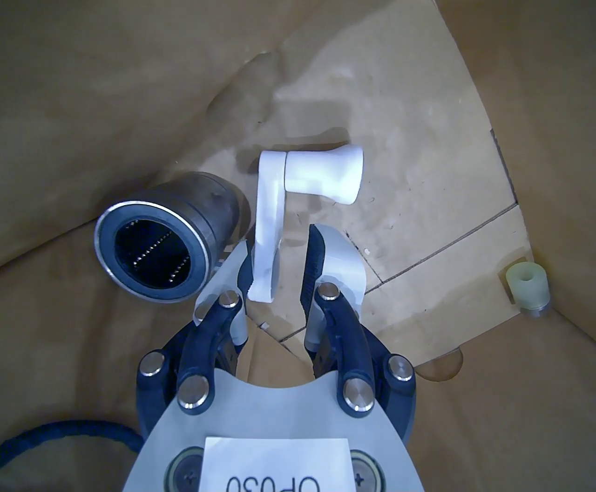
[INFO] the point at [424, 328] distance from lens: 19.9 centimetres
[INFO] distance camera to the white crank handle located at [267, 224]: 12.2 centimetres
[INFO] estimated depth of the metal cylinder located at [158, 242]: 12.1 centimetres
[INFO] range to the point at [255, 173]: 14.5 centimetres
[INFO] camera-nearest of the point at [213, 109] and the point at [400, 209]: the point at [213, 109]
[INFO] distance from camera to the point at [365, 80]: 12.2 centimetres
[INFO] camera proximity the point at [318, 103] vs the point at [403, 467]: the point at [403, 467]
